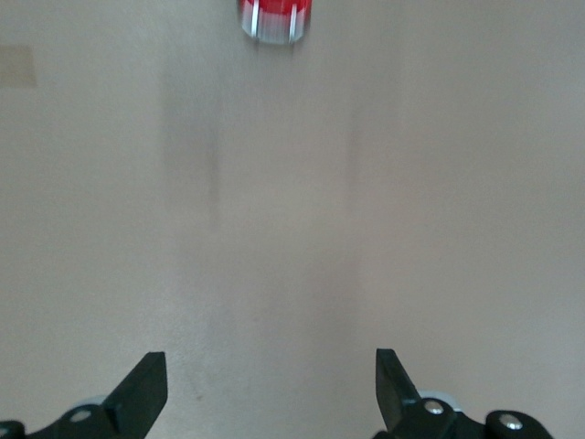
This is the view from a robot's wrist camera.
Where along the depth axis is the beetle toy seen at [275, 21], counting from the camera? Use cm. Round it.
22 centimeters

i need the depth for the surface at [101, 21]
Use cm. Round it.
20 centimeters

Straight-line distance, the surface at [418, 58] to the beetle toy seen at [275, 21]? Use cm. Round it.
10 centimeters

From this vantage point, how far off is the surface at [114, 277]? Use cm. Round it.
23 centimeters

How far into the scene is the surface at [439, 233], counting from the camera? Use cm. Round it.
27 centimeters

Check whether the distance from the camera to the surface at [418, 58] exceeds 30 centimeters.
no

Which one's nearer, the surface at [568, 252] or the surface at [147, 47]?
the surface at [147, 47]

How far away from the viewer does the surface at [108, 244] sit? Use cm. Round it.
23 centimeters

